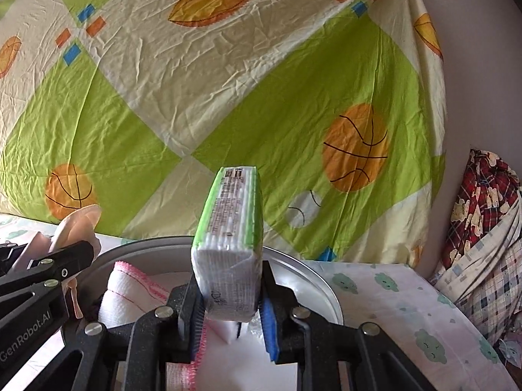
How long is it, the green-and-white tissue pack at (226, 250)? 76 mm
Teleop here, how wide is the green-and-white tissue pack at (226, 250) so I can set the jaws? 25 mm
Quick check: how far is the green-and-white tissue pack at (226, 250) from the pink-edged white cloth at (132, 294)? 147 mm
which one closer to camera, the green-and-white tissue pack at (226, 250) or the pink-edged white cloth at (132, 294)? the green-and-white tissue pack
